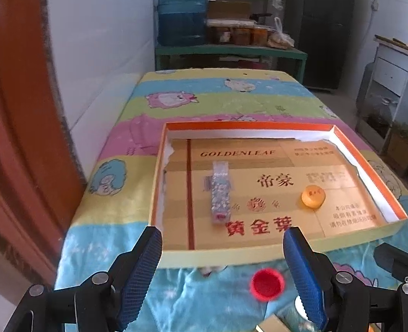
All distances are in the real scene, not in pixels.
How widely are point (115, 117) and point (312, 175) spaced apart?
0.385m

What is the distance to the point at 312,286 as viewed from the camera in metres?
0.071

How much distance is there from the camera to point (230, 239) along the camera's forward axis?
0.237 m

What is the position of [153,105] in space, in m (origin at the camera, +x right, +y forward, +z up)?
(-0.112, 0.501, 0.131)

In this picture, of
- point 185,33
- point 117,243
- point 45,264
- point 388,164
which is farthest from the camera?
point 388,164

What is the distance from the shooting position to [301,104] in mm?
535

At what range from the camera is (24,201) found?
0.210 meters

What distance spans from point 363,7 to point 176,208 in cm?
266.0

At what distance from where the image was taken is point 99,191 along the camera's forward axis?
0.955 ft

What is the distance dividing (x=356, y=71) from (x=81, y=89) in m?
2.548

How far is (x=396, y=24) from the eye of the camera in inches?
50.00

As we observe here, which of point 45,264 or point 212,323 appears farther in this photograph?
point 45,264

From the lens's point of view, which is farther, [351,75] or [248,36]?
[351,75]

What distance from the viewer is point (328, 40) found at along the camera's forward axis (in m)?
1.858

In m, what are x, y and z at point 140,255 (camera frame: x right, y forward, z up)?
(-0.027, 0.092, -0.037)

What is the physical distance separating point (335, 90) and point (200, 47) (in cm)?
186.5

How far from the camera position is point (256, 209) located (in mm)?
267

